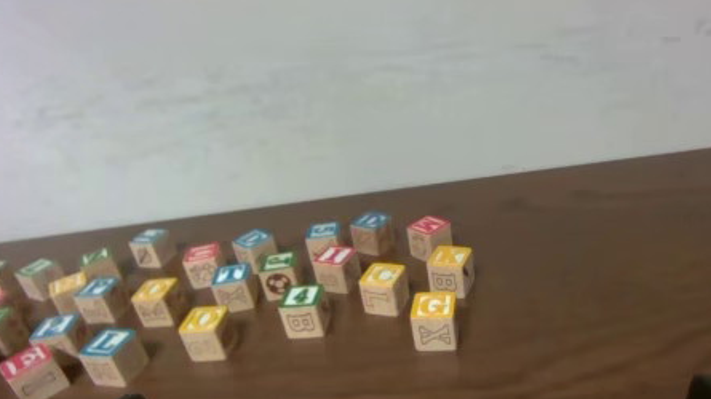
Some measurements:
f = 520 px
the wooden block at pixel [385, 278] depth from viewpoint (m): 0.403
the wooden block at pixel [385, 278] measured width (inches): 1.5
